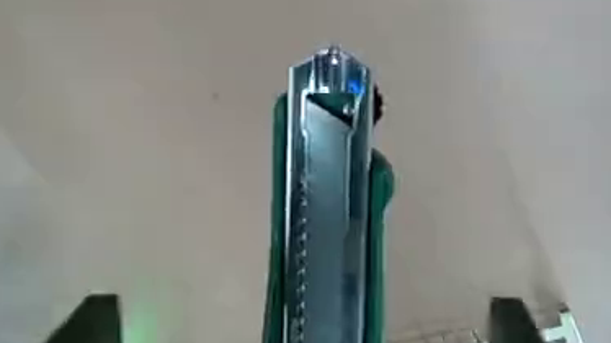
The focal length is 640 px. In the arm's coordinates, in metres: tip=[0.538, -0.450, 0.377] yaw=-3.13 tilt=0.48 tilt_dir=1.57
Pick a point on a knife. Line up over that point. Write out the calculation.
Knife: pixel (327, 258)
Where the gripper would land: (312, 258)
Error right in the image ≈ 0.004 m
Error up in the image ≈ 0.000 m
Image right, in the arm's axes = (cos(yaw), sin(yaw)) = (cos(-3.13), sin(-3.13)) = (-1.000, -0.012)
Image up, in the arm's axes = (-sin(yaw), cos(yaw)) = (0.012, -1.000)
Move = error right · image right + error up · image up = 0.004 · (-1.000, -0.012) + 0.000 · (0.012, -1.000) = (-0.004, 0.000) m
New position = tip + move = (0.538, -0.450) + (-0.004, 0.000) = (0.534, -0.450) m
Length of the move = √((-0.004)² + 0.000²) = 0.004 m
Lined up before moving (within 0.02 m)? 0.004 < 0.02, so yes
